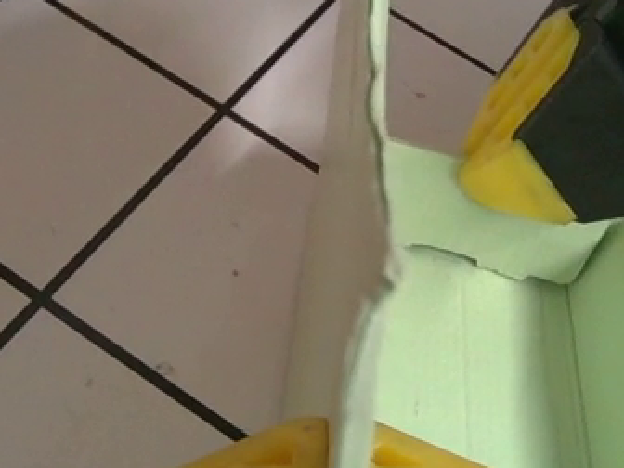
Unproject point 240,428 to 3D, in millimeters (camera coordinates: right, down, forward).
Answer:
(-21, 58, 223)

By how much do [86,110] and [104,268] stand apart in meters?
0.065

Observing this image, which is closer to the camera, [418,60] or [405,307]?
[405,307]

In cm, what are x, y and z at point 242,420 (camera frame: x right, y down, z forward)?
(-2.1, 5.6, 22.4)

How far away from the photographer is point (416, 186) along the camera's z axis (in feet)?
0.799

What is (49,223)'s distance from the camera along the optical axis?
0.794ft

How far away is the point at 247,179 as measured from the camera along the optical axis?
0.882ft

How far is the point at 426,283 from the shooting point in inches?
10.13

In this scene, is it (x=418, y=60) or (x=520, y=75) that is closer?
(x=520, y=75)

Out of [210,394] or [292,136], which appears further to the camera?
[292,136]

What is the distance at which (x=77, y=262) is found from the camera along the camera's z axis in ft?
0.779

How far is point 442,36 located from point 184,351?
0.192 m

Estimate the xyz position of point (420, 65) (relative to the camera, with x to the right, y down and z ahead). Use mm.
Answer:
(48, -74, 321)

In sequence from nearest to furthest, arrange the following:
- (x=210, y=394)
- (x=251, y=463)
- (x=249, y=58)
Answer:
(x=251, y=463) < (x=210, y=394) < (x=249, y=58)

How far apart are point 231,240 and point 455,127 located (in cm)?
11.2

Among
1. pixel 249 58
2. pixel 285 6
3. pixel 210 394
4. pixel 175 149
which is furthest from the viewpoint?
pixel 285 6

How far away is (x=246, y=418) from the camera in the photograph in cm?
22.5

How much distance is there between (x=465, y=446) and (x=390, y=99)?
0.144m

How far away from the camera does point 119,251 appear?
0.243 m

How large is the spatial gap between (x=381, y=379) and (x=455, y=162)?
7.4cm

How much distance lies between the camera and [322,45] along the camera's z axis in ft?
1.025

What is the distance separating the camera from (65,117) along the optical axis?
0.264 m
